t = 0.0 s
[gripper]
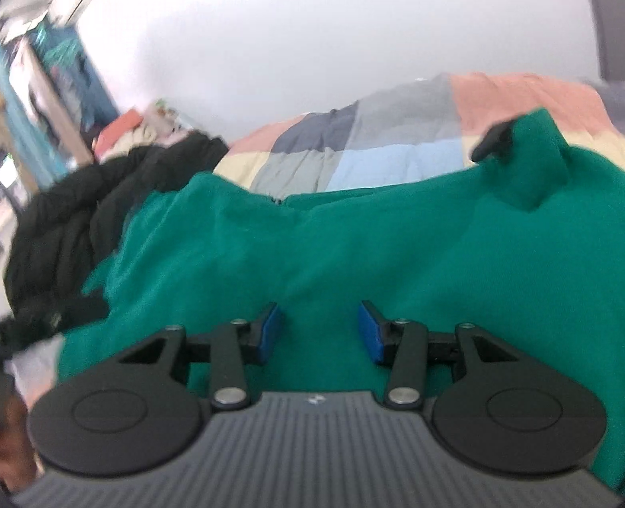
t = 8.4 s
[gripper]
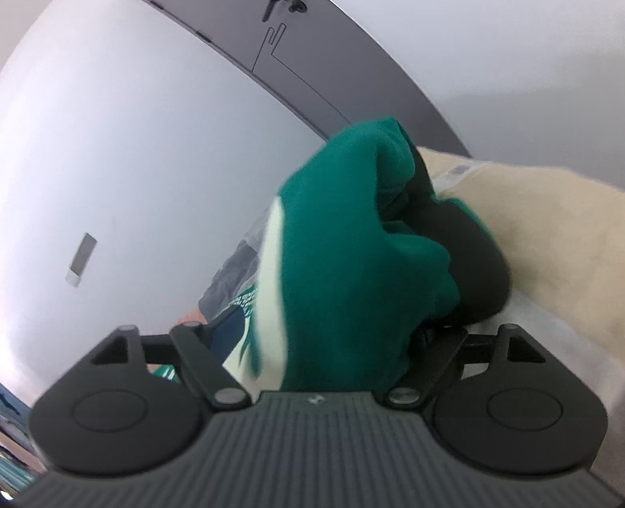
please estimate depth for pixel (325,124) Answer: 1469 mm
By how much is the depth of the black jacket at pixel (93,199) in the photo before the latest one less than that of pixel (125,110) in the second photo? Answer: 719 mm
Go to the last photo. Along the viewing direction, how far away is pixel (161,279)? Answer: 1581 mm
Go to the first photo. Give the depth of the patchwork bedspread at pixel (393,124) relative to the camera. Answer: 397 mm
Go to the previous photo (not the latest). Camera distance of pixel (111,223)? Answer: 450 mm
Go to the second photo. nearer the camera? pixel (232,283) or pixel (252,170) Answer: pixel (232,283)
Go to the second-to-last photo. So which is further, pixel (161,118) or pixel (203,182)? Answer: pixel (161,118)
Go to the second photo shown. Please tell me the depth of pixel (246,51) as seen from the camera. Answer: 1176 mm
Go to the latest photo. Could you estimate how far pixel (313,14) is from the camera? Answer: 686 mm
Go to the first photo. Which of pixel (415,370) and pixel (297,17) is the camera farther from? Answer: pixel (297,17)
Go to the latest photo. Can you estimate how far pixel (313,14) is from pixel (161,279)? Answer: 1541 mm
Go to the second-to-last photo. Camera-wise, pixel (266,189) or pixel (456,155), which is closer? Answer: pixel (456,155)
